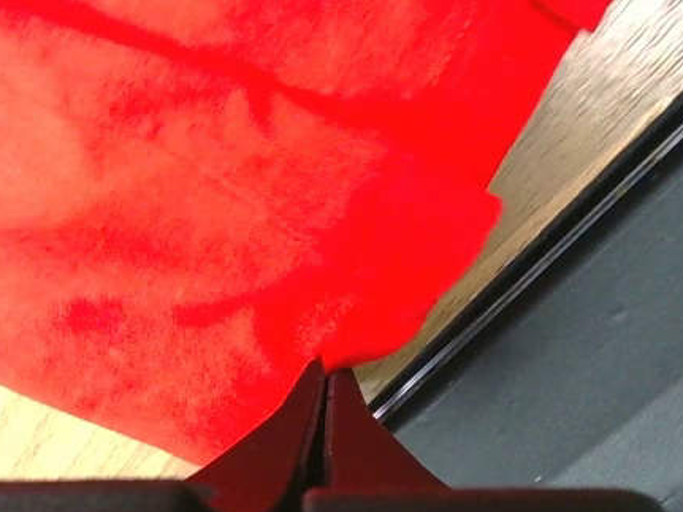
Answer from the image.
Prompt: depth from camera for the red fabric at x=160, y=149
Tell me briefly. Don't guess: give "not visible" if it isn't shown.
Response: 0.136 m or so.

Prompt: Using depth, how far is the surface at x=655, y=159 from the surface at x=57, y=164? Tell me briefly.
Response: Looks like 0.129 m.

